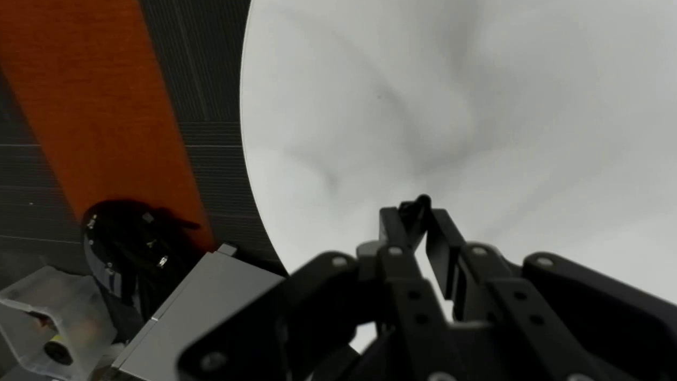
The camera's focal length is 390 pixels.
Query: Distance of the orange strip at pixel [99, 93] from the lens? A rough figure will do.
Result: about 1257 mm
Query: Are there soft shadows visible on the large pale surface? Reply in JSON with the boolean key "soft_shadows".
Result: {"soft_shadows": true}
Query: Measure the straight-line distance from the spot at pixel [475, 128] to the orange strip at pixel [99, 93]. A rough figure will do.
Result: about 1329 mm
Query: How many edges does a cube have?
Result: Twelve
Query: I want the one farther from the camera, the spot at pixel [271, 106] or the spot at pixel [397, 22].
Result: the spot at pixel [271, 106]
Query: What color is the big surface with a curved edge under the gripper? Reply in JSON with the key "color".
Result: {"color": "white"}
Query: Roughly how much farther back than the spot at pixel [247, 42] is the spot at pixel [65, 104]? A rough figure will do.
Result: about 1040 mm
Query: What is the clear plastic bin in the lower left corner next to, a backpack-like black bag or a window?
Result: The black bag
